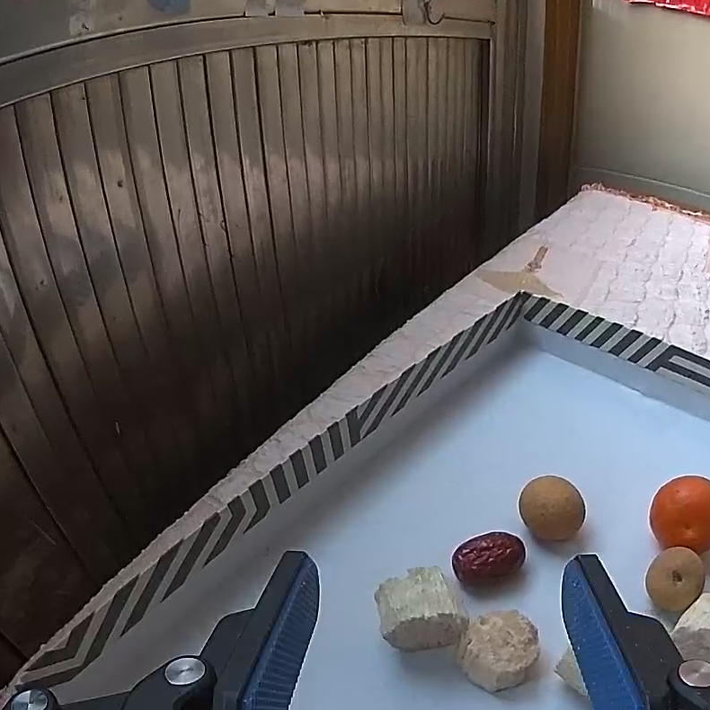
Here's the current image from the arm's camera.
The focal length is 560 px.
From the lens, the orange at (687, 511) is about 20.5 centimeters away.
Measured across, the small yellow-brown round fruit at (552, 507) comes to 2.8 centimeters.
From where the picture was taken, the small yellow-brown round fruit at (552, 507) is about 21.7 centimeters away.
